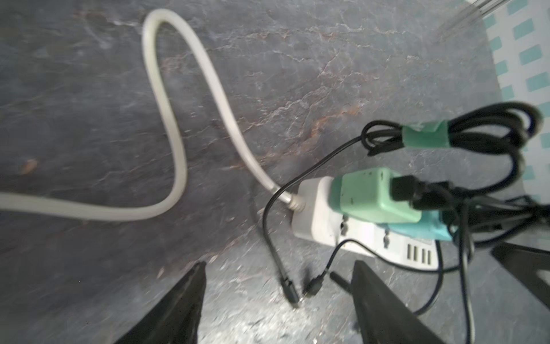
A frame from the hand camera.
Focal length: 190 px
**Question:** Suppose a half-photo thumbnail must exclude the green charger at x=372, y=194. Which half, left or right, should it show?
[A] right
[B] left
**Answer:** B

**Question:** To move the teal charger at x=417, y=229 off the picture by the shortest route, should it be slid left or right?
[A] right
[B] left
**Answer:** A

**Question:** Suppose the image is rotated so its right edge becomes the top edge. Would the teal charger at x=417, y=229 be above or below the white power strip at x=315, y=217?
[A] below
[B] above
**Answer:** B

